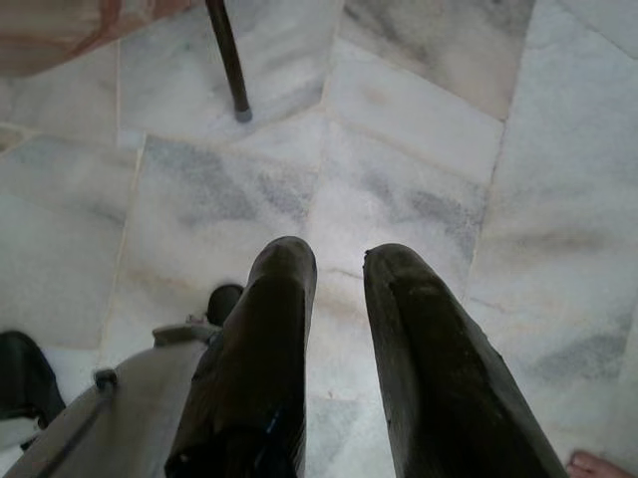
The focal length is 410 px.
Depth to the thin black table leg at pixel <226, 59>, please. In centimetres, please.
53 cm.
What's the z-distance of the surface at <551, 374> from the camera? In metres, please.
0.71 m.
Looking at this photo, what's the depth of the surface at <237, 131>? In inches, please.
25 in.
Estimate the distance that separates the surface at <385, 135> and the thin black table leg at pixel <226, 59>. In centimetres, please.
28 cm.
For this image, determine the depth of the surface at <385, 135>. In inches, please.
26 in.
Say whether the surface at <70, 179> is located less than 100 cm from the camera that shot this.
Yes.
